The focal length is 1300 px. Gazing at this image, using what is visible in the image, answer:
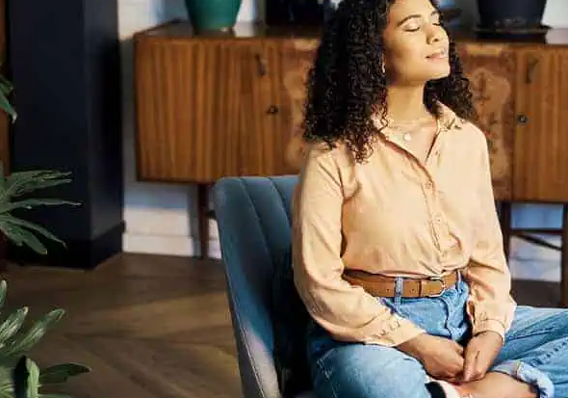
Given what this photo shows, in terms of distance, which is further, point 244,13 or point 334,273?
point 244,13

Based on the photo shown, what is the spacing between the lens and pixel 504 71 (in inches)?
158

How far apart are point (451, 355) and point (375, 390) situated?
224 mm

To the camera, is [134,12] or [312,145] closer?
[312,145]

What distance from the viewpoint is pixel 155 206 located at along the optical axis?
487cm

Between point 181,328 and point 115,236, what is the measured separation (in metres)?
0.88

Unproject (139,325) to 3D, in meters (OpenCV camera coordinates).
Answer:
(-0.45, 0.40, 4.07)

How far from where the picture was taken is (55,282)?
4.48 metres

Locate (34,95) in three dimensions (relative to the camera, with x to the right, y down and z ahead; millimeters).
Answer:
(-885, -365, 4569)

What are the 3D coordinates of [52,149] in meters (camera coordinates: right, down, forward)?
(-0.82, -0.17, 4.58)

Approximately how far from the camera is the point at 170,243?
487 cm

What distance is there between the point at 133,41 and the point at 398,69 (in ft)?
7.64

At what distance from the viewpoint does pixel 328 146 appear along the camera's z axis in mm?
2337

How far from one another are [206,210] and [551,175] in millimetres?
1290

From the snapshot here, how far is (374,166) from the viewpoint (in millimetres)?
2328

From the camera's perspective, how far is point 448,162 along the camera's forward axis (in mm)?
2370

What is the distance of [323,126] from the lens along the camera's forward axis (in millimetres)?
2383

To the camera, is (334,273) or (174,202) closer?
(334,273)

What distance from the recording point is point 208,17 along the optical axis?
439cm

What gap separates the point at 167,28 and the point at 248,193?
211 centimetres

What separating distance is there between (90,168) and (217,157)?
51cm
